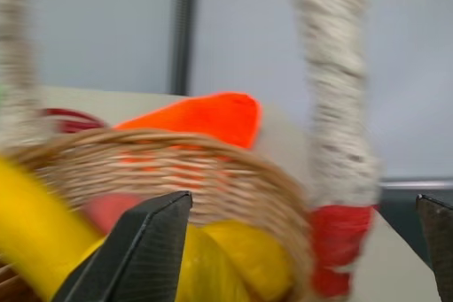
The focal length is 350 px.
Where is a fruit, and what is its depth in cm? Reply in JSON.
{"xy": [261, 260], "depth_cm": 19.9}
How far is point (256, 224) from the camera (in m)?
0.232
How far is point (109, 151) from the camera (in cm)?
22.6
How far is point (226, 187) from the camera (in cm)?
24.1
